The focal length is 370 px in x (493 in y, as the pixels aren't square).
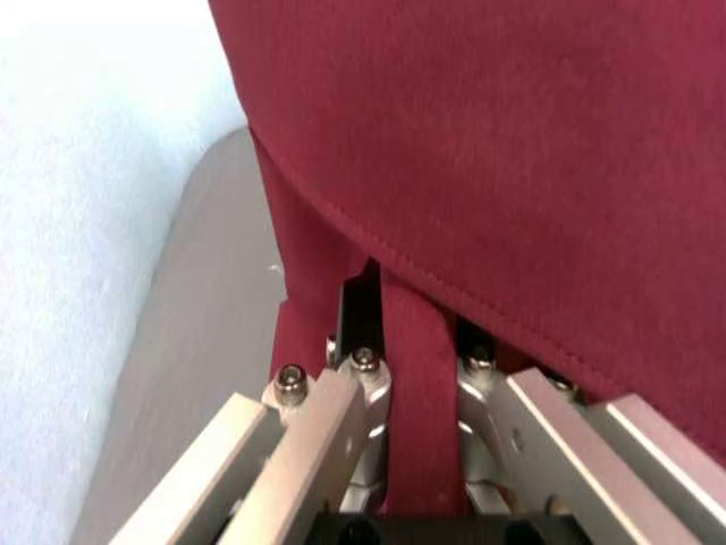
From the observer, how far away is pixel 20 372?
0.456m

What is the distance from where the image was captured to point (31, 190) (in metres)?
0.485

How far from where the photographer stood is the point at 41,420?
1.550 feet

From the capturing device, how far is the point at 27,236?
0.477 metres

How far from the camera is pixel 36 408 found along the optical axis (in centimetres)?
46.9

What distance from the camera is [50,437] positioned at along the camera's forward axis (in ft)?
1.578

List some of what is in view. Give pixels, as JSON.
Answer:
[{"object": "maroon cloth", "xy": [545, 172]}]
